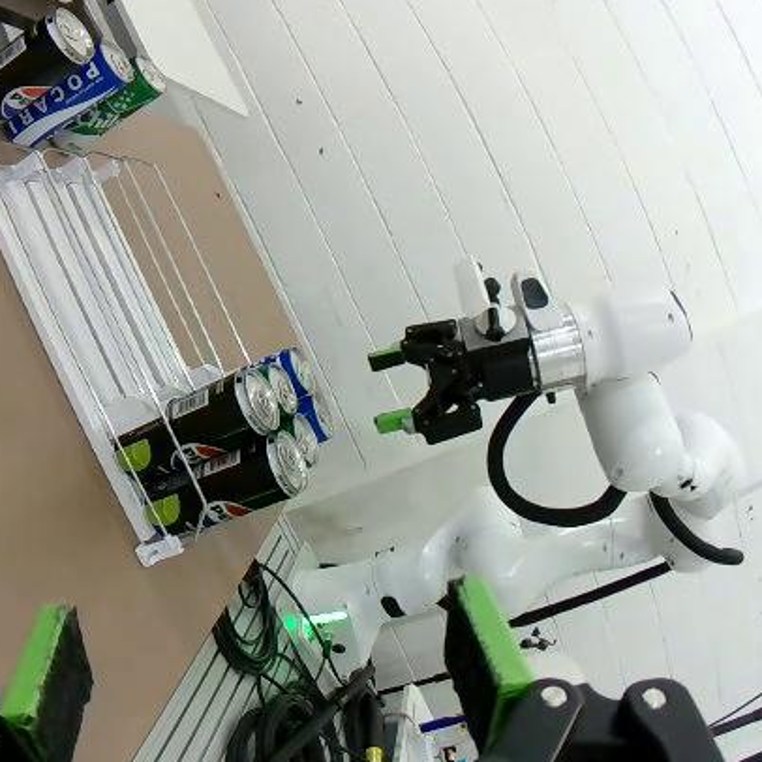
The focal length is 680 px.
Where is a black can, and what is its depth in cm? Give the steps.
Pixel: (243, 481)
Endpoints: (147, 518), (303, 458)
Size in pixels = √((303 − 147)² + (518 − 458)²) = 167 px
Actual size ≈ 14.2 cm
Depth = focal length × actual size / size in pixels = 680 × 14.2 / 167 = 57.8 cm
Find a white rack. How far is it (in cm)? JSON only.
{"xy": [113, 353], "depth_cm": 62.5}
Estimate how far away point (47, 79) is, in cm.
50.2
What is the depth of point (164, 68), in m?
1.16
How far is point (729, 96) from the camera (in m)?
1.63
